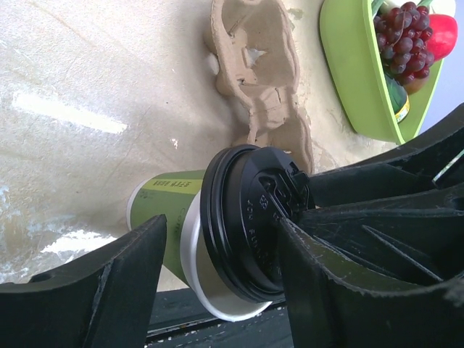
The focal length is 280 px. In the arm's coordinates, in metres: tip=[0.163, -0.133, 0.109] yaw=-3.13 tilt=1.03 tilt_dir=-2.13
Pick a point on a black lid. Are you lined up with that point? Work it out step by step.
Black lid: at (255, 185)
Where the gripper would land if it went straight down: (221, 222)
Error right in the picture: about 0.010 m
Error up in the picture: about 0.020 m
Picture right, in the arm's axes = (cos(yaw), sin(yaw)) = (cos(-3.13), sin(-3.13)) = (-1.000, -0.012)
Picture up, in the arm's axes = (-sin(yaw), cos(yaw)) = (0.012, -1.000)
Move = error right * picture right + error up * picture up = 0.010 * (-1.000, -0.012) + 0.020 * (0.012, -1.000) = (-0.010, -0.020) m
Goal = tip + move = (0.163, -0.133) + (-0.010, -0.020) = (0.153, -0.153) m
Distance to move = sqrt((-0.010)^2 + (-0.020)^2) = 0.022 m
Lined up (within 0.02 m)? 0.022 >= 0.02, so no
